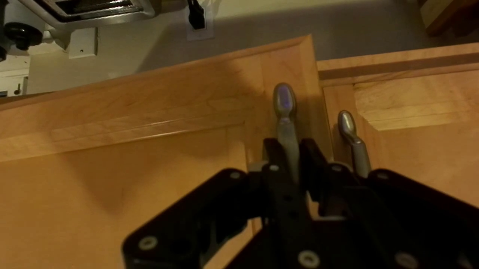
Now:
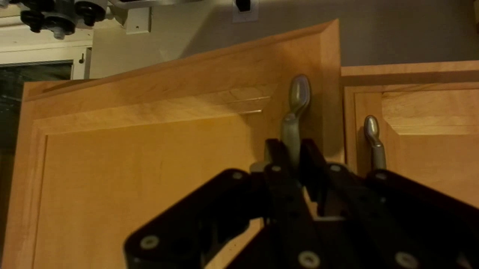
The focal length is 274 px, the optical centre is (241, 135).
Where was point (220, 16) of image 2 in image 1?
[173, 34]
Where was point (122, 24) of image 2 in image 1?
[64, 48]
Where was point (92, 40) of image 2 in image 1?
[29, 68]
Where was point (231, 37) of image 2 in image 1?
[186, 56]
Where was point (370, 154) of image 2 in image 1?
[349, 155]
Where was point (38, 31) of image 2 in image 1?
out of view
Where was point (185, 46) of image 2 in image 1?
[137, 67]
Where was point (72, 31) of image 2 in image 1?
[3, 58]
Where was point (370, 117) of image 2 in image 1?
[344, 112]
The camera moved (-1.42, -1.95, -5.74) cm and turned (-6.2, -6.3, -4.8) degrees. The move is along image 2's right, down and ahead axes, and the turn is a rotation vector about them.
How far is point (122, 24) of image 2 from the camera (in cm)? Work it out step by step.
Match in image 1: (64, 48)
Lens distortion: small
With the camera's turn undone = (64, 48) rotated by (6.2, 6.3, 4.8) degrees = (106, 7)
Parallax in y = 7 - 24 = -17 px
Pixels from centre = 7 - 135 = -128 px
Depth = (focal length × move down - pixels from centre × move ahead) / parallax = (274 × (-1.95) - (-128) × (-5.74)) / (-17) = (-534.3 - 734.72) / (-17) = -1269.02 / (-17) = 74.6 cm
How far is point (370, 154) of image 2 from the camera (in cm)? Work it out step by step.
Match in image 1: (349, 155)
Lens distortion: small
With the camera's turn undone = (349, 155) rotated by (6.2, 6.3, 4.8) degrees = (384, 136)
Parallax in y = 136 - 154 = -18 px
Pixels from centre = 136 - 135 = 1 px
Depth = (focal length × move down - pixels from centre × move ahead) / parallax = (274 × (-1.95) - 1 × (-5.74)) / (-18) = (-534.3 - (-5.74)) / (-18) = -528.56 / (-18) = 29.4 cm
